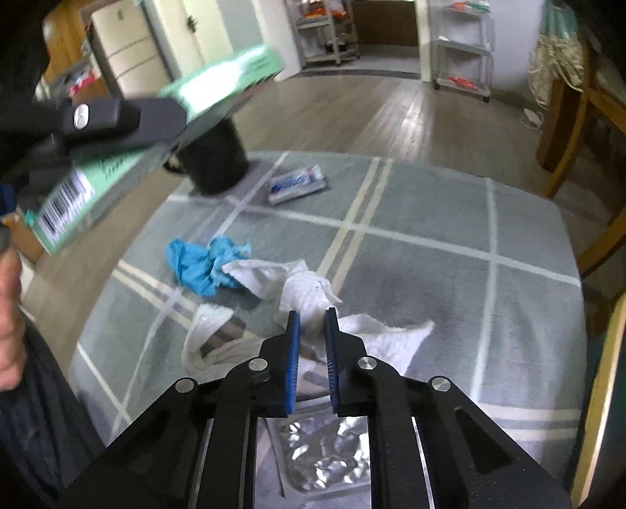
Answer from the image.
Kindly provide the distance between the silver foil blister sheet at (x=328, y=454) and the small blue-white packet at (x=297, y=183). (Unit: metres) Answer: 0.23 meters
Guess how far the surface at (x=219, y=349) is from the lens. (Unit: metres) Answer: 0.16 meters
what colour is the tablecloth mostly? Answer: It's mostly grey.
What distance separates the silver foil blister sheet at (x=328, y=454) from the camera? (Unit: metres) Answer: 0.10 meters
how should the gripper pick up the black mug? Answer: Grip it gently and keep it upright in case there's liquid inside.
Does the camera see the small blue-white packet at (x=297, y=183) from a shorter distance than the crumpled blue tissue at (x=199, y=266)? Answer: no
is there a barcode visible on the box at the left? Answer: Yes, there's one on it.
